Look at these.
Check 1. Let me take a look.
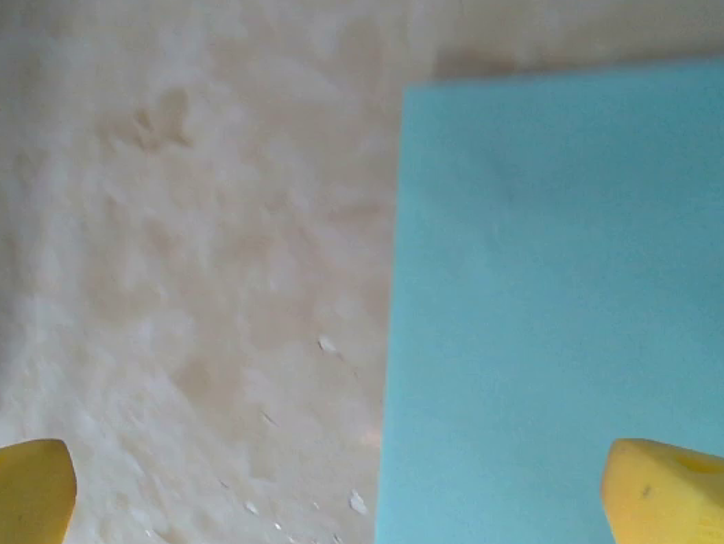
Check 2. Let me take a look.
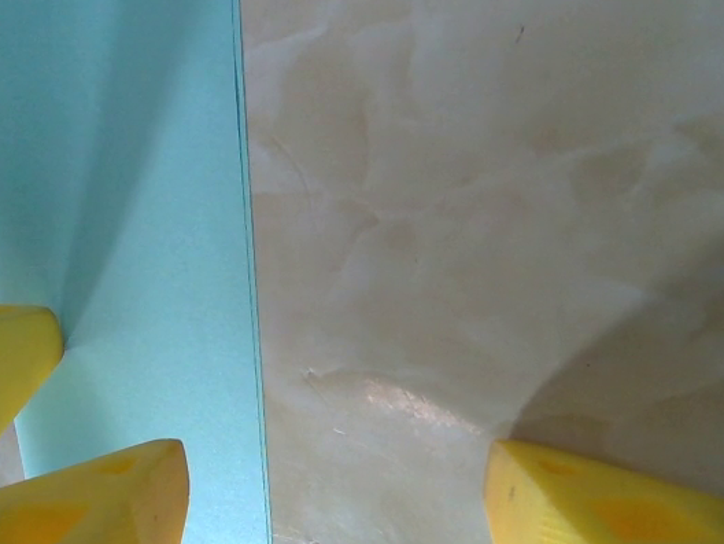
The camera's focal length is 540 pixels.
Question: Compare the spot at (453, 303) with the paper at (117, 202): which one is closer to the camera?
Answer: The spot at (453, 303).

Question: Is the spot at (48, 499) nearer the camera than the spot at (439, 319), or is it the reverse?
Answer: The spot at (48, 499).

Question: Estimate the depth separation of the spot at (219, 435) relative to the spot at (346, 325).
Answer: 1.1 in.

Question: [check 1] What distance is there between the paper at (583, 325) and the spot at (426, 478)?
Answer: 2.7 in.

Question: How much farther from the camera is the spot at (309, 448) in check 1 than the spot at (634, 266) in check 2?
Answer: 4.7 in.

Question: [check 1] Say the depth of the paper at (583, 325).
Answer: 5.5 in.

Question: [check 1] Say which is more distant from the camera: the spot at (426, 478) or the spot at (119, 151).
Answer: The spot at (119, 151).

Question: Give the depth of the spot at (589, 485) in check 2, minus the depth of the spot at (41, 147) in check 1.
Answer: -9.0 in.

